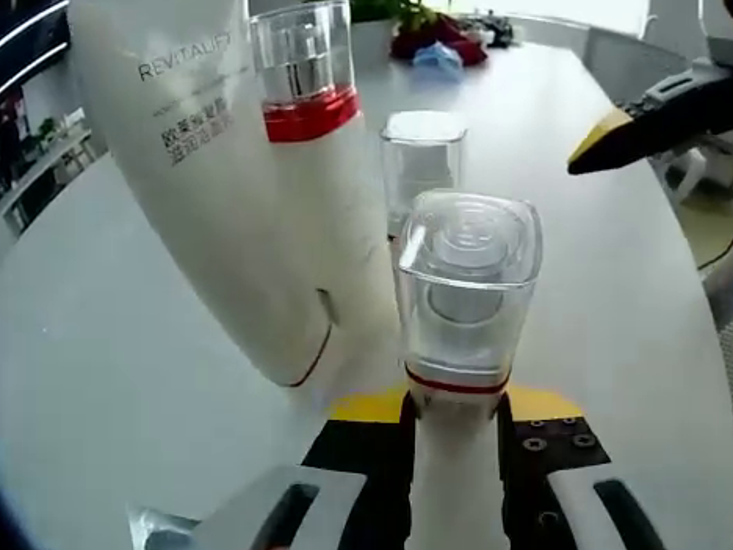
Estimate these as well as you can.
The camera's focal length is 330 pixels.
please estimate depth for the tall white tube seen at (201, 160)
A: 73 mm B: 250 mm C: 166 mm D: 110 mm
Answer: A
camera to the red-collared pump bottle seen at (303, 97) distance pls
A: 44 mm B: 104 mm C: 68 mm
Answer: B
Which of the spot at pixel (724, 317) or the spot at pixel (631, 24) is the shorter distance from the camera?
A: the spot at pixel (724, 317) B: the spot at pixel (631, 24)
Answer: A
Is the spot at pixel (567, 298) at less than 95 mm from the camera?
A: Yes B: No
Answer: B
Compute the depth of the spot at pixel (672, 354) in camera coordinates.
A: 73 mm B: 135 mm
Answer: B
